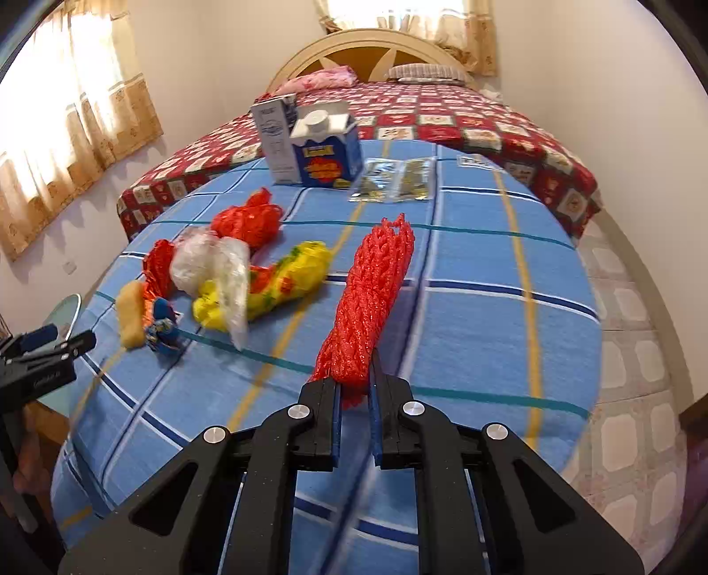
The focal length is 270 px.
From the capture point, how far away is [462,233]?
225 mm

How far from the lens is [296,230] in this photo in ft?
0.898

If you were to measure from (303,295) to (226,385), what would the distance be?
8.6 cm

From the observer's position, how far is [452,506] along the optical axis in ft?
0.135

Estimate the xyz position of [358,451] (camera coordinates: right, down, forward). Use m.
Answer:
(0.004, 0.079, 0.117)

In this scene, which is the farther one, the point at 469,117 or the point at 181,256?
the point at 469,117

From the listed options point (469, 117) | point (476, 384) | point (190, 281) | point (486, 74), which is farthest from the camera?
point (486, 74)

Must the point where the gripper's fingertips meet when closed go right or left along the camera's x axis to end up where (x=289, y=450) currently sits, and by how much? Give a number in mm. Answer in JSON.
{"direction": "left", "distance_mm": 17}

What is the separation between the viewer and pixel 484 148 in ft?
1.513

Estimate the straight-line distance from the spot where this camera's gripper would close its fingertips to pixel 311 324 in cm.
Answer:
6.4

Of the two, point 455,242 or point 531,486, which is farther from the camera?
point 455,242

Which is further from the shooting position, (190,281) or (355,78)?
(355,78)

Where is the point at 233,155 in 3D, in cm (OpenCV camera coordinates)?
(-31.6, -36.6, 62.9)

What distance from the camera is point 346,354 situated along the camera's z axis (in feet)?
0.359

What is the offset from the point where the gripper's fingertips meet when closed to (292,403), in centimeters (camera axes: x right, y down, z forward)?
(-3.4, 2.8, 1.5)

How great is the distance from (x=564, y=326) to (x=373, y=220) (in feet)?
0.641

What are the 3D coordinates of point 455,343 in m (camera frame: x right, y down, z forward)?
(0.063, 0.032, 0.153)

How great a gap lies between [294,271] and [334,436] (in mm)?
137

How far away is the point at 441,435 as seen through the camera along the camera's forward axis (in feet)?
0.211

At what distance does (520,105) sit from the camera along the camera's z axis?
5.462 ft

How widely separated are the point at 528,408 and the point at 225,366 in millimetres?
188

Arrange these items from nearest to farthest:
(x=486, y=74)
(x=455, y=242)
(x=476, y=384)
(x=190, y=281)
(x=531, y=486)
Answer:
(x=531, y=486), (x=476, y=384), (x=190, y=281), (x=455, y=242), (x=486, y=74)

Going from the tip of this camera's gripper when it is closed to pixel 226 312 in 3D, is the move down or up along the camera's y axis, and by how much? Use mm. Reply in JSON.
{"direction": "up", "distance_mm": 23}

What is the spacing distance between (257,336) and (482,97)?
5.023 feet

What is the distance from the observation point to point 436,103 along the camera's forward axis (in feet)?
2.716

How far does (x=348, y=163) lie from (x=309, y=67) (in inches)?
95.97

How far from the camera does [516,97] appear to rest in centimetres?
162.4
